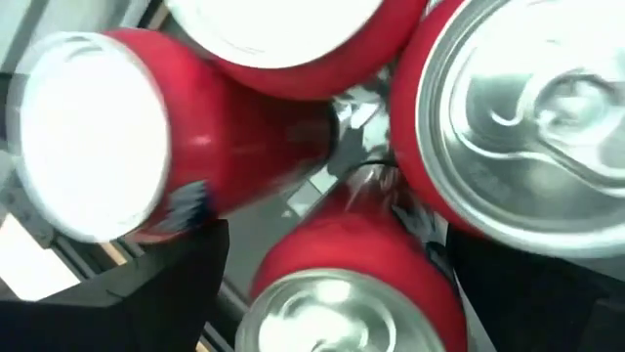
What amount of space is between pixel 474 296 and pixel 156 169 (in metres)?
0.092

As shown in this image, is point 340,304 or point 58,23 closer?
point 340,304

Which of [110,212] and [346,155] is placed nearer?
[110,212]

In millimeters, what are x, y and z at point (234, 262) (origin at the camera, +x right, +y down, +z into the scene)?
(-58, 60, 230)

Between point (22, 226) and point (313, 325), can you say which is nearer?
point (313, 325)

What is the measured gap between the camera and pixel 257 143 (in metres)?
0.098

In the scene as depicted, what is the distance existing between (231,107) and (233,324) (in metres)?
0.203

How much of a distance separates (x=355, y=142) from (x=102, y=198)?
13.9 centimetres

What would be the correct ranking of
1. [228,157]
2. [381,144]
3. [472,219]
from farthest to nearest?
[381,144] → [228,157] → [472,219]

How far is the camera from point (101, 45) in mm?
64

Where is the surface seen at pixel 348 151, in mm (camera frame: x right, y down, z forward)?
(20, -17, 190)

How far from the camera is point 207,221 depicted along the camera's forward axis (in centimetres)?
9.5

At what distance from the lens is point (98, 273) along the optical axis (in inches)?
9.77

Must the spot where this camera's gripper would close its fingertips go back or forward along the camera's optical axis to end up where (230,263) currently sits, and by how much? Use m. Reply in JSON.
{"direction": "forward", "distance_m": 0.122}

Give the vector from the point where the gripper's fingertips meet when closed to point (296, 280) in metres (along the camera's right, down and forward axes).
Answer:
(-0.014, 0.002, -0.044)

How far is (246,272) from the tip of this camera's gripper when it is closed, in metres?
0.141

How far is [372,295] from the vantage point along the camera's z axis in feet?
0.205

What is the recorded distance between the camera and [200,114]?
2.85 inches

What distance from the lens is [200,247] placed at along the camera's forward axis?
8.5 cm

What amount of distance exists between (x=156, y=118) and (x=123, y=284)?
0.110 feet

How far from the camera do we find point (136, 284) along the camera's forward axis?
6.2 cm

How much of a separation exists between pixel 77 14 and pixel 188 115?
23.2 cm

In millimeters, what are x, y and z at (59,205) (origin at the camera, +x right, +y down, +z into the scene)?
(-62, 6, 76)

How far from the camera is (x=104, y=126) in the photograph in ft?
0.223

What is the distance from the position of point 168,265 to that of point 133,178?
2.1 centimetres

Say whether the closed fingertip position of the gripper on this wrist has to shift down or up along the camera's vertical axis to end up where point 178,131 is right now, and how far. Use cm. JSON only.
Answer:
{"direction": "up", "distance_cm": 2.9}

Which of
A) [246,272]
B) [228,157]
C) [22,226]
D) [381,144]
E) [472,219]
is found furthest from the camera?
[22,226]
